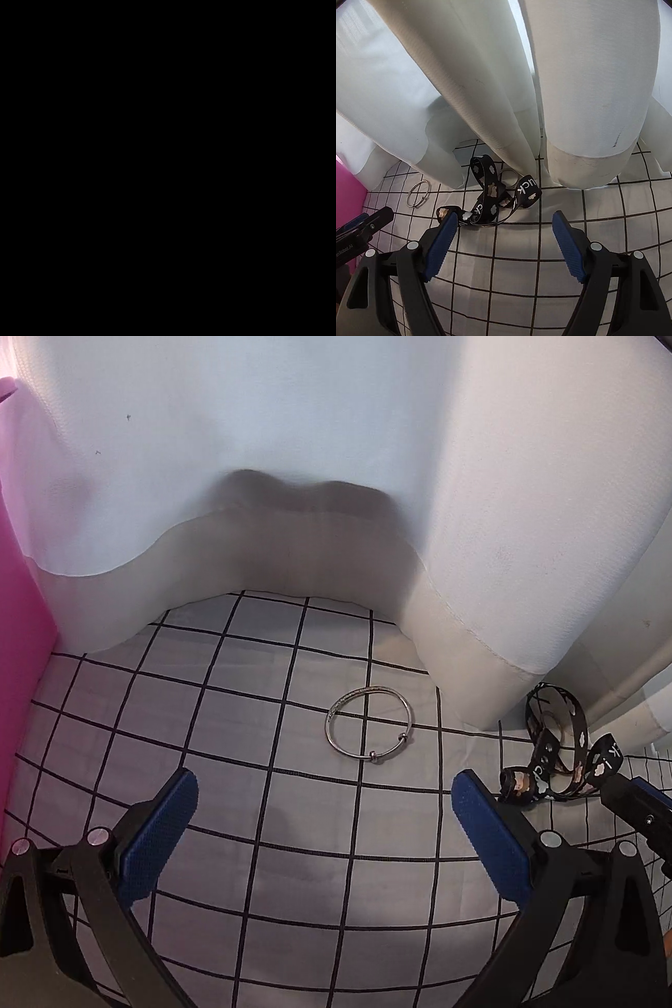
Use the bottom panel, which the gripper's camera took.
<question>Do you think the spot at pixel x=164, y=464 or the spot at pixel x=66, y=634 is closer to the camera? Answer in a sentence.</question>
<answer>Out of the spot at pixel x=164, y=464 and the spot at pixel x=66, y=634, closest to the camera is the spot at pixel x=164, y=464.</answer>
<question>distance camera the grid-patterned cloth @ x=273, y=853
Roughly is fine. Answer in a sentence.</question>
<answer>In this image, the depth of the grid-patterned cloth @ x=273, y=853 is roughly 0.13 m.</answer>
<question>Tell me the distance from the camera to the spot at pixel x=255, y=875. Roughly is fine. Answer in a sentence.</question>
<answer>The depth of the spot at pixel x=255, y=875 is 0.13 m.</answer>
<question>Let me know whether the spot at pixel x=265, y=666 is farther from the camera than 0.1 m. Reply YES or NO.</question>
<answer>YES</answer>
